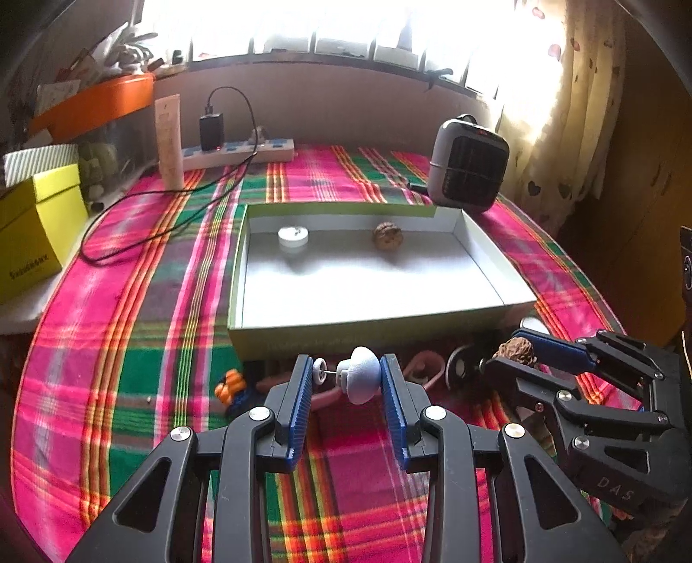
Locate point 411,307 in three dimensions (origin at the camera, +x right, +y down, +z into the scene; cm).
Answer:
(5.3, 1.0, 21.3)

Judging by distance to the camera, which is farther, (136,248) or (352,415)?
(136,248)

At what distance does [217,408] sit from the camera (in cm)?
13.7

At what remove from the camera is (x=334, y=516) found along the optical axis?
104 millimetres

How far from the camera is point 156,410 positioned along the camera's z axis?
4.93 inches

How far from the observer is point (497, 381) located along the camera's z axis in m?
0.120

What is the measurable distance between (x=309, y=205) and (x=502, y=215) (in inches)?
13.71

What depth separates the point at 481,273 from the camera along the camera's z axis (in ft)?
0.852

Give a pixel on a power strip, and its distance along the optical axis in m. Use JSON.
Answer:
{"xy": [238, 152], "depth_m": 0.381}

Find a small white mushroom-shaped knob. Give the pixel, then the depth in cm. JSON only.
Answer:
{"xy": [362, 377], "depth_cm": 10.7}

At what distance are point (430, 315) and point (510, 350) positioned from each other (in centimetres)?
5.7

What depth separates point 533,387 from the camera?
0.324ft

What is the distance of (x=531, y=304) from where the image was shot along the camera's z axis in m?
0.190

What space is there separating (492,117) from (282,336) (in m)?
0.838

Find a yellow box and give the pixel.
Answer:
(33, 230)

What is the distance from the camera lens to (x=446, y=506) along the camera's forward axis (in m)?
0.042

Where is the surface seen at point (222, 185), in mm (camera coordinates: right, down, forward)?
(-178, -157, 333)

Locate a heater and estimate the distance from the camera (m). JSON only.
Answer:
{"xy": [469, 167], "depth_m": 0.313}

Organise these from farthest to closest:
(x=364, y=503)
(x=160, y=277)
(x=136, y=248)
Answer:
(x=136, y=248) > (x=160, y=277) > (x=364, y=503)

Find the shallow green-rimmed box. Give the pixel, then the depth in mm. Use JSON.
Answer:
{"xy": [372, 334], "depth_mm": 166}

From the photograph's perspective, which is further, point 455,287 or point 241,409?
point 455,287

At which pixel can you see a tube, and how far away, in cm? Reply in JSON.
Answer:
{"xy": [170, 141], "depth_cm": 26.1}

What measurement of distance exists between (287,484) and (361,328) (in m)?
0.101
